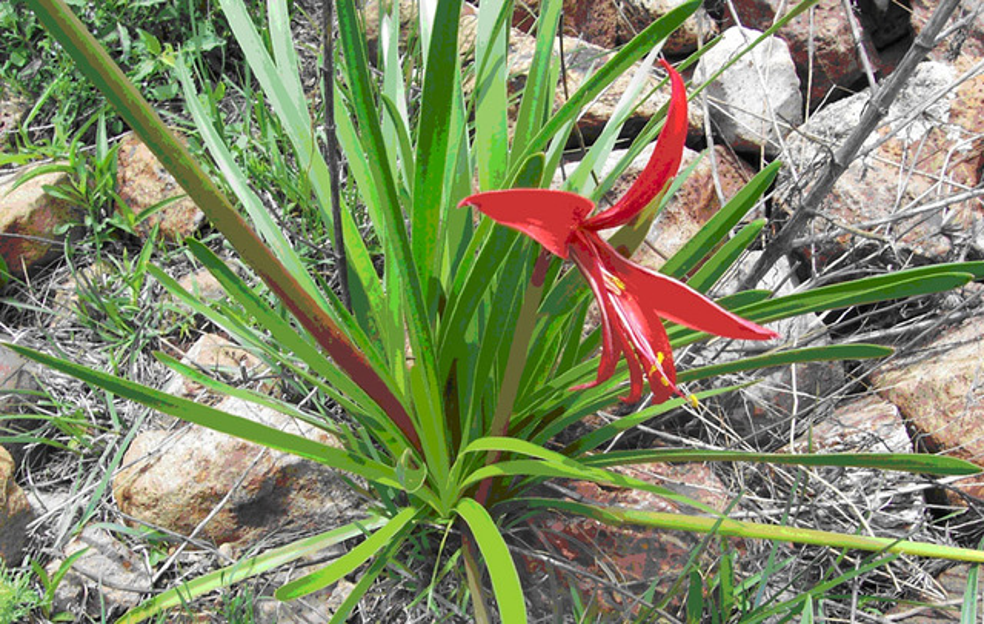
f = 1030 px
In the real world, how wide is the green flower stem at (515,363)? 10 millimeters
I'd like to know the width of the curved red petal at (675,298). 16 millimeters
Guess how far the green grass blade at (791,458) is from the lens. 580 millimeters
what length is the curved red petal at (675,298) 85 millimeters
how far is the green flower stem at (515,363) from the green grass blade at (791,458) in real life 174 millimeters
